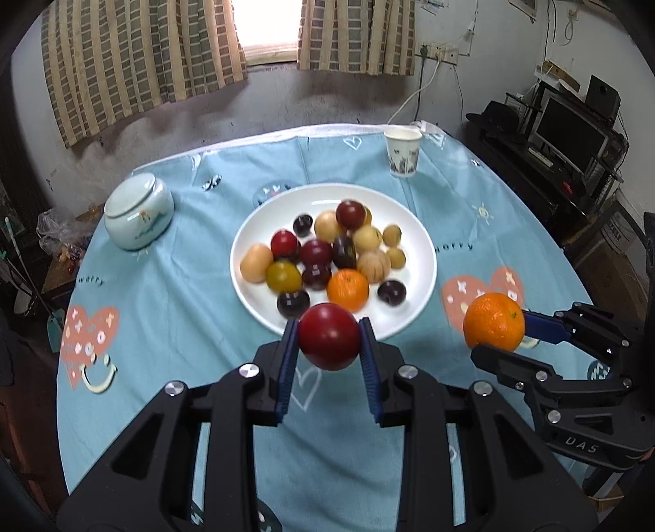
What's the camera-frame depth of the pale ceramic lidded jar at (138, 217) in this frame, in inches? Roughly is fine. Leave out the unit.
12
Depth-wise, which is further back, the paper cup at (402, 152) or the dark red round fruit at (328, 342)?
paper cup
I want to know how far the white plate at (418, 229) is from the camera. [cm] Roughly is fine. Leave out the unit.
33
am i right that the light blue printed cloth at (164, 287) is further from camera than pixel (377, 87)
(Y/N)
N
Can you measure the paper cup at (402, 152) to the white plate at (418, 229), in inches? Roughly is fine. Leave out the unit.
7
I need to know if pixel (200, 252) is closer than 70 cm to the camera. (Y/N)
Y
